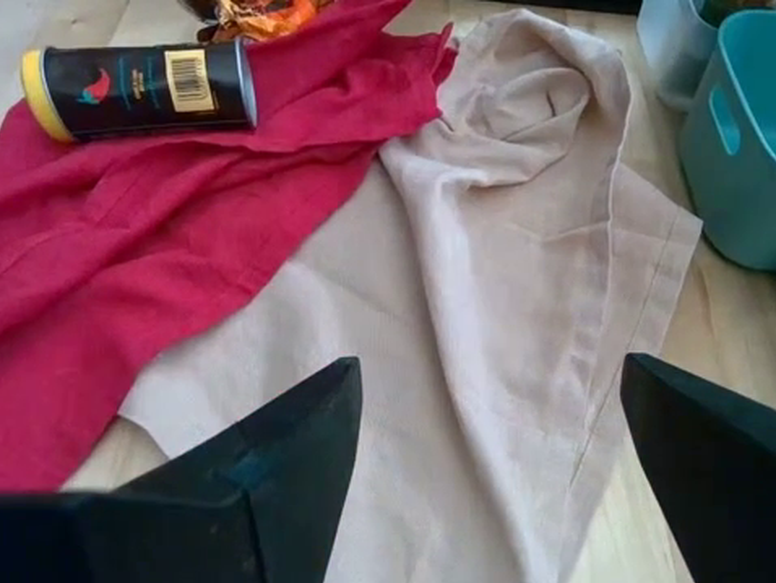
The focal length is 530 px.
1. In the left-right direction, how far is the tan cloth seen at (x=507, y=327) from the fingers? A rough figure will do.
2 cm right.
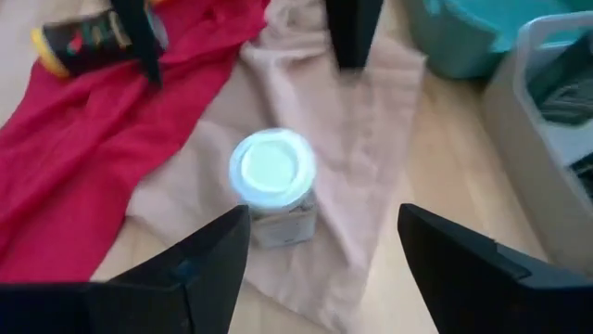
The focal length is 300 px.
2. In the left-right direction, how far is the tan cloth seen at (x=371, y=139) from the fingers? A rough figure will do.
5 cm right.
